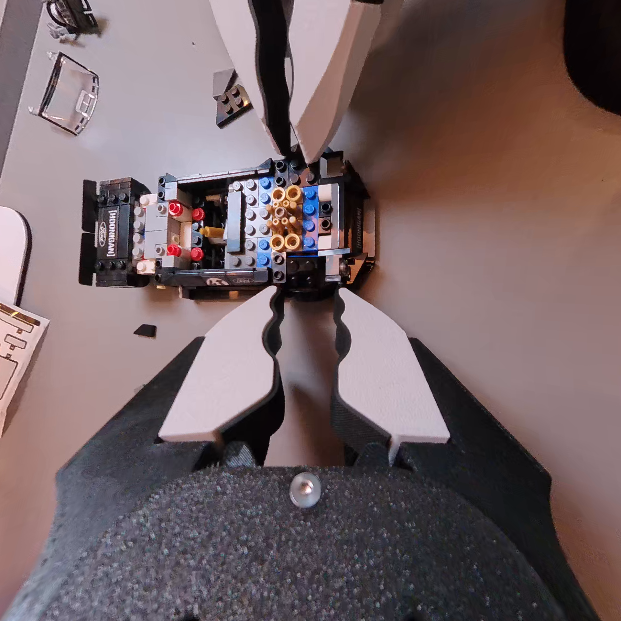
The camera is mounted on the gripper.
[request] How far is the lego car at (222, 232) located from the bench at (470, 302)? [mm]
[reply] 139
[request] How far is the point at (357, 45) located from the point at (229, 412)? [mm]
[reply] 119
[request] How far is the point at (229, 445) located from the point at (22, 234)? [mm]
[reply] 274
[request] How far is the point at (227, 591) located from the point at (316, 309)? [mm]
[reply] 122
[request] the point at (229, 445) further than 100 millimeters from cam
[reply] no
[request] Find the distance between the point at (227, 591) and the camera. [mm]
[reply] 38
